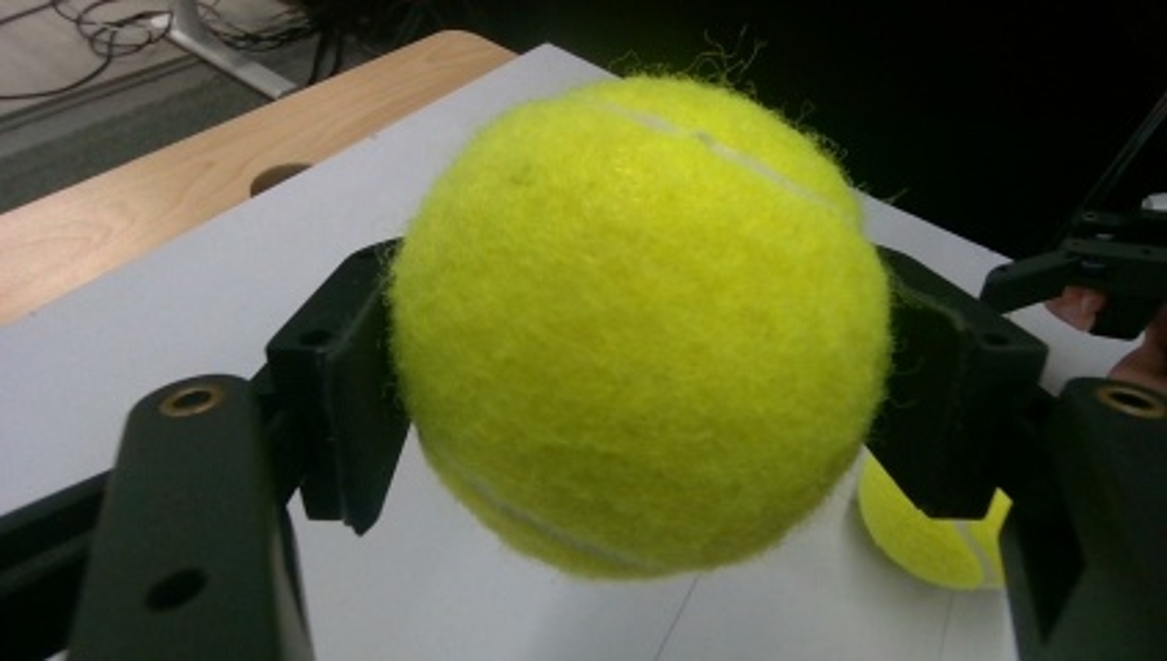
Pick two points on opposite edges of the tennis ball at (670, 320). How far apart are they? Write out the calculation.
Actual span ≈ 6.6 cm
Edge pixels: (403, 395), (880, 262)
Span in pixels = √((880 - 403)² + (395 - 262)²) = 495 px
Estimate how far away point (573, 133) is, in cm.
7.0
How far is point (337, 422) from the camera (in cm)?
7.7
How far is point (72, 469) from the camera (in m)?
0.223
